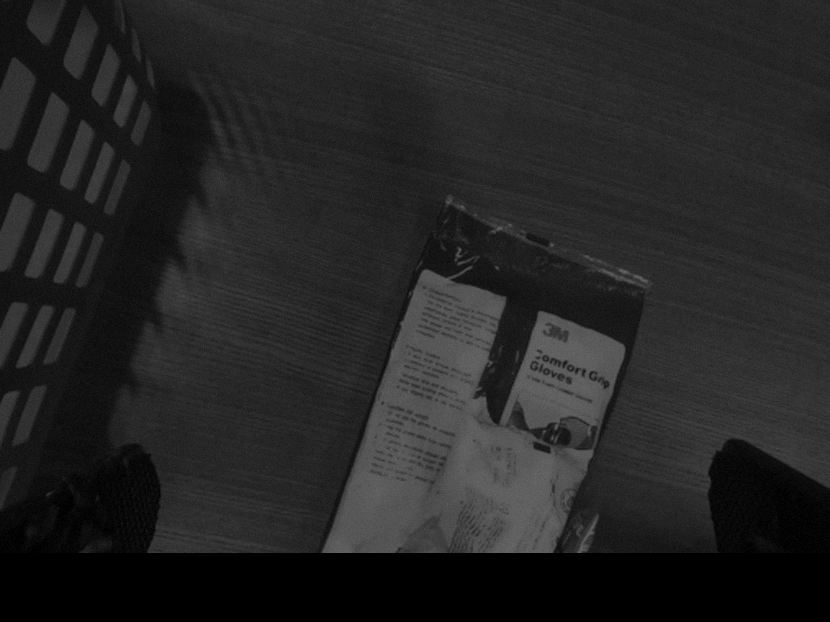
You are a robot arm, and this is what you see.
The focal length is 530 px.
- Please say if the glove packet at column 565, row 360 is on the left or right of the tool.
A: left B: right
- B
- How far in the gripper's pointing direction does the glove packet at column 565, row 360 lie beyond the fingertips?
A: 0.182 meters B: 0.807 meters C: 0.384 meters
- A
